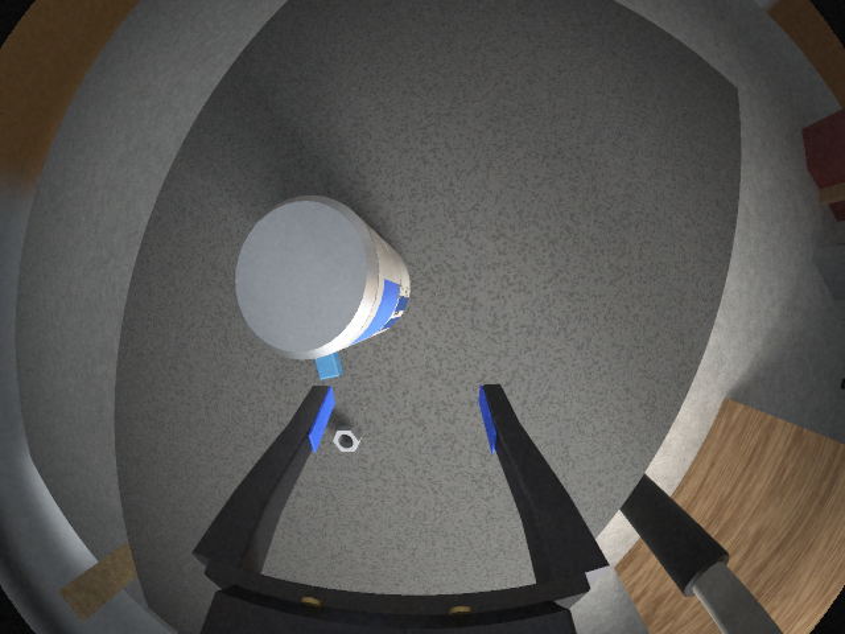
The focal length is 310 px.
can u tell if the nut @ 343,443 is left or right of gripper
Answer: left
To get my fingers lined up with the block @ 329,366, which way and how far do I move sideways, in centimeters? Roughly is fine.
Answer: left 6 cm
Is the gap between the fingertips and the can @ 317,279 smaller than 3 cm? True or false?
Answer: false
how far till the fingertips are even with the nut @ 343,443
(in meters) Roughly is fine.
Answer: 0.06 m
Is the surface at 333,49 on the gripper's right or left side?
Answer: left
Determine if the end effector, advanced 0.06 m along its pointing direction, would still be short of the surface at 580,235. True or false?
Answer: true
